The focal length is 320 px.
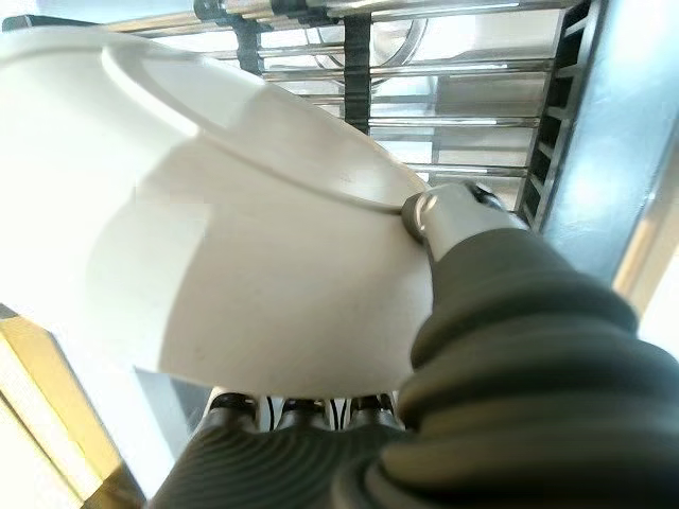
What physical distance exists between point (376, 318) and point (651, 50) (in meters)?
0.144

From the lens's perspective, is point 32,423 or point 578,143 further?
point 32,423

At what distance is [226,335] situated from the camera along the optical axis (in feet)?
0.234

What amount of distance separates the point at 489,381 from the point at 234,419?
0.064 m

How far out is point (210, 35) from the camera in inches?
9.50

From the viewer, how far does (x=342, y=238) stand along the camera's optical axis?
0.087 meters

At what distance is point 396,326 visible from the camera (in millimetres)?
87

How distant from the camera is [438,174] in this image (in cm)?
23.6

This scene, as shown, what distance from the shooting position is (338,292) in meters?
0.082

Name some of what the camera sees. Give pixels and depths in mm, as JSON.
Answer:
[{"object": "plate", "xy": [212, 212], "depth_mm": 77}]

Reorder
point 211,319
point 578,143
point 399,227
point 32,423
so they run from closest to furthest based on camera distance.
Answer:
1. point 211,319
2. point 399,227
3. point 578,143
4. point 32,423

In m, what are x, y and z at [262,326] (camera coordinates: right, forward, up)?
(-0.016, 0.074, -0.016)

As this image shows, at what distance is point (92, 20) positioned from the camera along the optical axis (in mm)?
225

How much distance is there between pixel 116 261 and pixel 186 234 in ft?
0.047

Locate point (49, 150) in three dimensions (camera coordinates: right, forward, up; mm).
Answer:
(-62, 73, 24)

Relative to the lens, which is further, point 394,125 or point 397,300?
point 394,125

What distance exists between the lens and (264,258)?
0.253 ft

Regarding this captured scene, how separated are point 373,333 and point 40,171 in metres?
0.084
